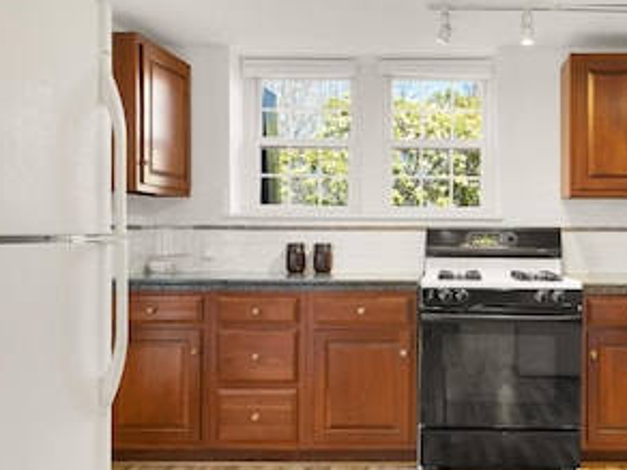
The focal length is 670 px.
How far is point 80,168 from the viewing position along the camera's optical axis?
122 centimetres

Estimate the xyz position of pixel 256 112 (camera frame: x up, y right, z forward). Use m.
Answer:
(0.74, -0.31, 4.22)

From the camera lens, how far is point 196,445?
353cm

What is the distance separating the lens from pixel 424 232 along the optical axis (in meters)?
3.89

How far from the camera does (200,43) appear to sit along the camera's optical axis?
13.3ft

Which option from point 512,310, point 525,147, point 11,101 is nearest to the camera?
point 11,101

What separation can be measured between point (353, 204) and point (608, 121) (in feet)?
5.09

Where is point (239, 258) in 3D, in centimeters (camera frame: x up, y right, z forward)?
(-14, -40, 411)

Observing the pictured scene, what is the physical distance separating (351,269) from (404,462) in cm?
115

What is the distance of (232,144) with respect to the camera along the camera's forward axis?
413 cm

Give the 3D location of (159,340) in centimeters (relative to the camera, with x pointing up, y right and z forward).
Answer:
(-52, -72, 357)

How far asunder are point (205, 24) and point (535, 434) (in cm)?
266

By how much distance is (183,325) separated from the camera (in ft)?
11.7

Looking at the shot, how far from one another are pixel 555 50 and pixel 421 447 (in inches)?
90.7

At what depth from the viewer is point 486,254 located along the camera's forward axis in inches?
147

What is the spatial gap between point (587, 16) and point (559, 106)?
71 centimetres

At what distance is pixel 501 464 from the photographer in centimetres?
312

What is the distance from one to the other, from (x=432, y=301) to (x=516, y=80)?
4.76ft

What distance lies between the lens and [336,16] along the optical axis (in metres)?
3.33

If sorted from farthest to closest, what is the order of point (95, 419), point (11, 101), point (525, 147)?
point (525, 147) > point (95, 419) > point (11, 101)

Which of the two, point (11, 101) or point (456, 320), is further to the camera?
point (456, 320)

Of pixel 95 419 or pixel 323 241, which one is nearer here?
pixel 95 419

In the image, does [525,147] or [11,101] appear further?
[525,147]
